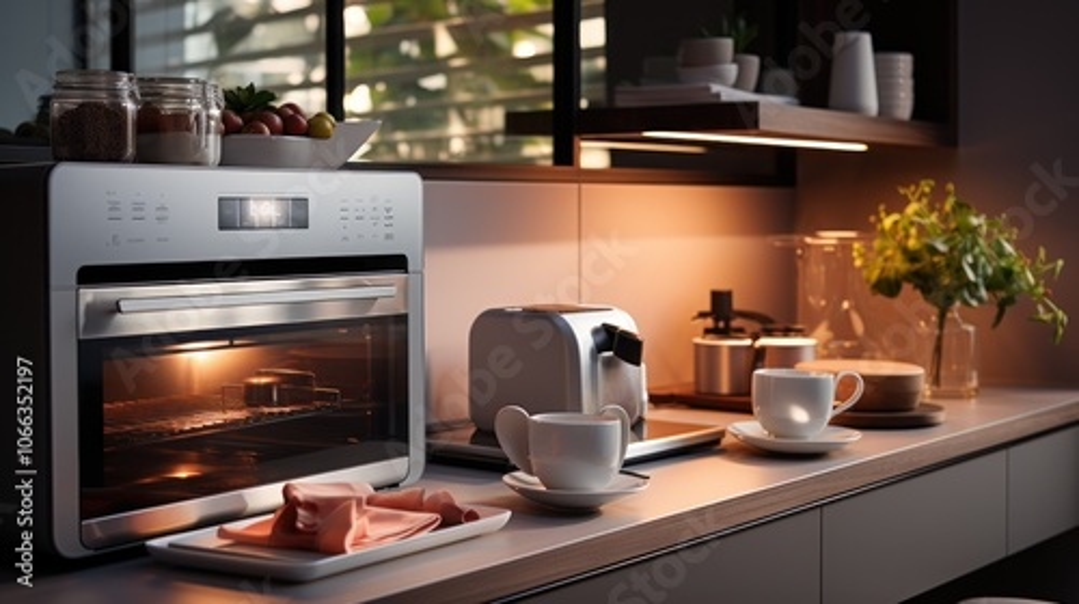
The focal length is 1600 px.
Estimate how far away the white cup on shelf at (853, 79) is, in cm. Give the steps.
Endpoints: (853, 31), (853, 112)
Physical size: about 16.1 cm
Apparent size = 112 - 31 = 81 px
Distance from the camera = focal length * physical size / apparent size = 1600 * 16.1 / 81 = 318.0 cm
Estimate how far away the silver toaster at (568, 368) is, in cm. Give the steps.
Endpoints: (468, 368), (645, 368)
Physical size: about 26.5 cm
Apparent size = 645 - 468 = 177 px
Distance from the camera = focal length * physical size / apparent size = 1600 * 26.5 / 177 = 239.5 cm
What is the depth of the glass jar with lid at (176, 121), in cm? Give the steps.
Endpoints: (171, 77), (171, 164)
Physical size: about 9.8 cm
Apparent size = 164 - 77 = 87 px
Distance from the camera = focal length * physical size / apparent size = 1600 * 9.8 / 87 = 180.2 cm
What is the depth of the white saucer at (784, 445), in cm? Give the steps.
Endpoints: (727, 430), (859, 439)
Physical size: about 19.8 cm
Apparent size = sqrt((859 - 727)^2 + (439 - 430)^2) = 132 px
Distance from the camera = focal length * physical size / apparent size = 1600 * 19.8 / 132 = 240.0 cm
